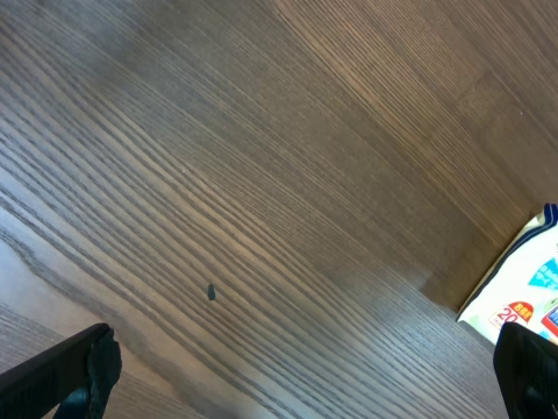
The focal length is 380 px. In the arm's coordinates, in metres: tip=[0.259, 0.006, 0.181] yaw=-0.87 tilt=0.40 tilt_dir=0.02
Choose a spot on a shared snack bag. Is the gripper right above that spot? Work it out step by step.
Shared snack bag: pixel (543, 290)
Spot straight below the gripper: (238, 218)
Offset right in the image ≈ 0.274 m
Offset up in the image ≈ -0.073 m
Image right, in the arm's axes = (cos(yaw), sin(yaw)) = (cos(-0.87), sin(-0.87)) = (0.645, -0.764)
Image up, in the arm's axes = (-sin(yaw), cos(yaw)) = (0.764, 0.645)
Move = offset right * image right + offset up * image up = 0.274 * (0.645, -0.764) + (-0.073) * (0.764, 0.645) = (0.121, -0.256) m
New position = tip + move = (0.259, 0.006) + (0.121, -0.256) = (0.380, -0.250) m
Length of the move = sqrt(0.121^2 + (-0.256)^2) = 0.283 m
Lined up (within 0.02 m)? 0.283 >= 0.02, so no
